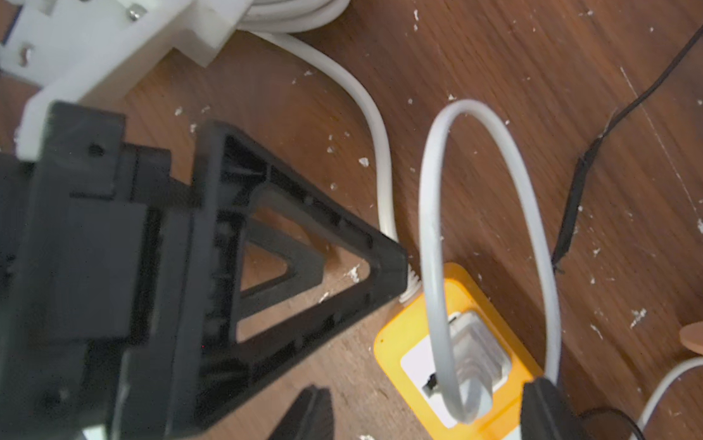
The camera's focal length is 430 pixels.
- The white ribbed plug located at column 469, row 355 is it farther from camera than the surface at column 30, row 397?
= Yes
